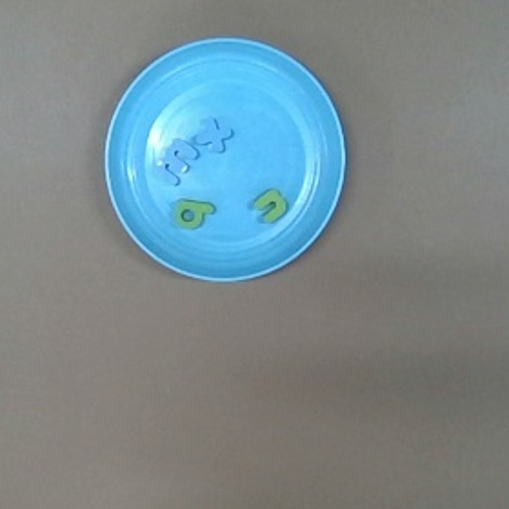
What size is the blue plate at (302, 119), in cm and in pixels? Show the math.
Real size: about 20.2 cm
Edges: (104, 159), (346, 159)
Size in the image = 346 - 104 = 242 px
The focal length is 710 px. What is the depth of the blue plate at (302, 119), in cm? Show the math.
Distance from the camera = focal length * real size / size in the image = 710 * 20.2 / 242 = 59.3 cm
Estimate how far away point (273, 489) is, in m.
0.661
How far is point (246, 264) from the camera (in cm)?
61.0
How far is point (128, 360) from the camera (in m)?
0.643
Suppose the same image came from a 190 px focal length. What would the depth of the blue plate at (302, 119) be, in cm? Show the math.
Distance from the camera = focal length * real size / size in the image = 190 * 20.2 / 242 = 15.9 cm
